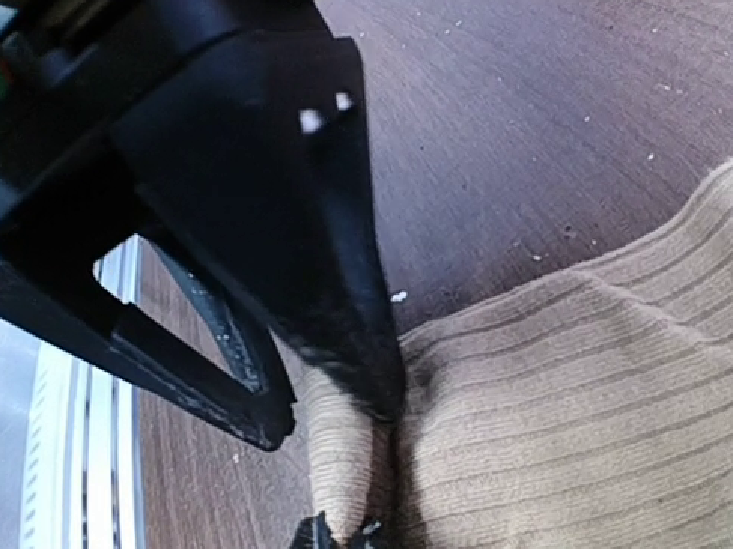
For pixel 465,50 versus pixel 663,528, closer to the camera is pixel 663,528.
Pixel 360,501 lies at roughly 9.0 cm from the camera.
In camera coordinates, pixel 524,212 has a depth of 11.9 cm.
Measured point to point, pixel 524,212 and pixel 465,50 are 7.3 cm apart.
